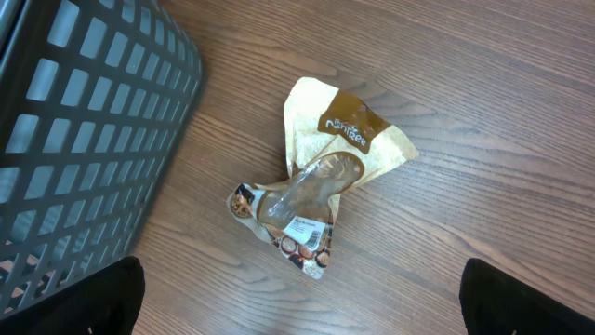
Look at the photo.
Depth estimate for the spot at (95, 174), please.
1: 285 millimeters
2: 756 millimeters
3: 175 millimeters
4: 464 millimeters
1
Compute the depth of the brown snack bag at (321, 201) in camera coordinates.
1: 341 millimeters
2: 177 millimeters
1
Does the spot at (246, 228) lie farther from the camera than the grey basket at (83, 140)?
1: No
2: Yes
2
